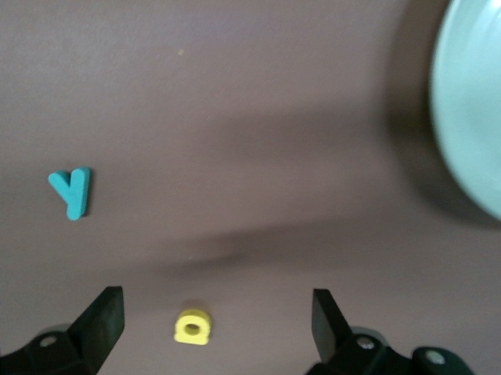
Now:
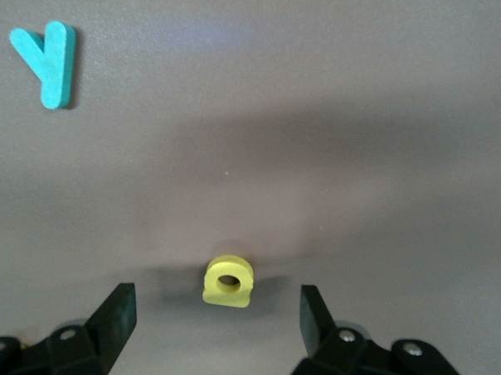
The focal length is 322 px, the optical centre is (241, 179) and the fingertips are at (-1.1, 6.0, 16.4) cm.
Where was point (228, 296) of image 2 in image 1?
[192, 337]
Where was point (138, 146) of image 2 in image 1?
[135, 241]
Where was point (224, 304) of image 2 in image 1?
[189, 342]
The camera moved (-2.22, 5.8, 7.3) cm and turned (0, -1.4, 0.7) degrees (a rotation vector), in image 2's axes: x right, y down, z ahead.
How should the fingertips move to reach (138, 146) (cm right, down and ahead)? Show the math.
Same point in image 1: (135, 241)
Lens distortion: small
Corrected for the turn = (135, 241) rotated by (0, 1.4, -0.7) degrees = (144, 242)
Shift in y = 242 − 146 = 96 px
Pixels from centre = 242 − 179 = 63 px
Depth = (focal length × move down − pixels from centre × move ahead) ÷ shift = (322 × 5.8 − 63 × 7.3) ÷ 96 = (1867.6 − 459.9) ÷ 96 = 1407.7 ÷ 96 = 14.7 cm
Right of the camera = (x − centre x) × depth ÷ focal length = (138 − 241) × 14.7 ÷ 322 = -4.7 cm
Down from the camera = (y − centre y) × depth ÷ focal length = (146 − 179) × 14.7 ÷ 322 = -1.5 cm
From the fingertips = (right, down, depth) − fingertips = (-4.7, -1.5, 14.7) − (-1.1, 6.0, 16.4) = (-3.6, -7.5, -1.7) cm
Between the fingers? no
